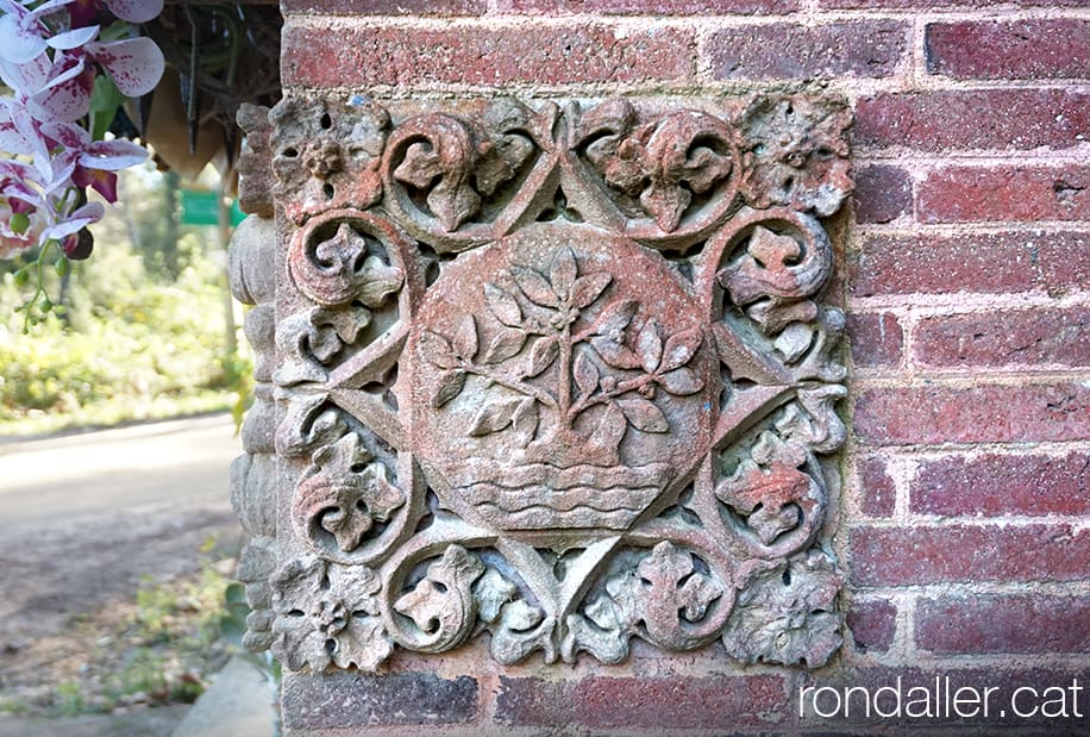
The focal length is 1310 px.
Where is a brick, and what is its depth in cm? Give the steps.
Position in the image: (486, 55)
Edges: (286, 55), (693, 55)
Apparent size = 693 - 286 = 407 px
Physical size ≈ 24.3 cm
Distance = focal length * physical size / apparent size = 1310 * 24.3 / 407 = 78.2 cm
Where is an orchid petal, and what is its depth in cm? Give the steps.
Position in the image: (130, 63)
Edges: (87, 44), (161, 76)
Apparent size = sqrt((161 - 87)^2 + (76 - 44)^2) = 81 px
Physical size ≈ 5.0 cm
Distance = focal length * physical size / apparent size = 1310 * 5.0 / 81 = 80.9 cm
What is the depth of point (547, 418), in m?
0.79
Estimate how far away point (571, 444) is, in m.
0.78
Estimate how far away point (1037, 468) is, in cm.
81.1
